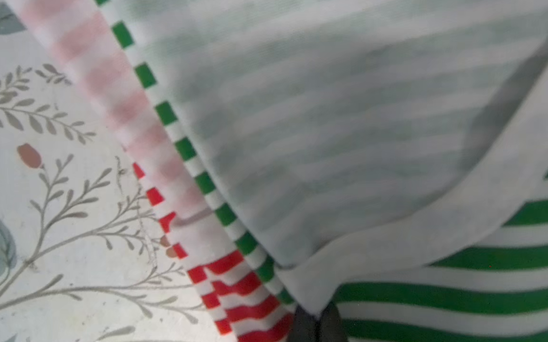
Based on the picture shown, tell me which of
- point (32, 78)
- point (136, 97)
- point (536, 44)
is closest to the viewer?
point (536, 44)

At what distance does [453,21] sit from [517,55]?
0.053ft

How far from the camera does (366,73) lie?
2.90 inches

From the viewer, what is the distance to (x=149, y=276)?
0.144 m

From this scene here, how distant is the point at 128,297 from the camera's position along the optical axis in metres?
0.146

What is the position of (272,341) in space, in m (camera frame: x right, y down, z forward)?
(0.001, 0.051, 0.110)

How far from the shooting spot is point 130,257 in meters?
0.143

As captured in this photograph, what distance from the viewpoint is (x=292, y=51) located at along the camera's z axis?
75 mm

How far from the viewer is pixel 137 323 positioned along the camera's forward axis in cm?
14.7

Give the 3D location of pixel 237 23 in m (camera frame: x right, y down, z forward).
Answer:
(-0.008, -0.032, 0.074)

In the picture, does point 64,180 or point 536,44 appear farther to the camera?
point 64,180

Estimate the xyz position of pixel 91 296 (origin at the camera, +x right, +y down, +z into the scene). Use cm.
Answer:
(-7.1, 4.6, 14.6)

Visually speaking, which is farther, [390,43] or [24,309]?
[24,309]

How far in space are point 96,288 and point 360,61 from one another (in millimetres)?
134

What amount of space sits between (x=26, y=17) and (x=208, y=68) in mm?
45

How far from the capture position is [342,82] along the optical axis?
0.248 ft

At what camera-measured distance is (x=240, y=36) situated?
0.075 meters

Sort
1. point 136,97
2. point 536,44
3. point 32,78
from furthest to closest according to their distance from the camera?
point 32,78 > point 136,97 > point 536,44

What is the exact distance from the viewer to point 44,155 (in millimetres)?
138

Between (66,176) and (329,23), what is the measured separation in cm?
11.9
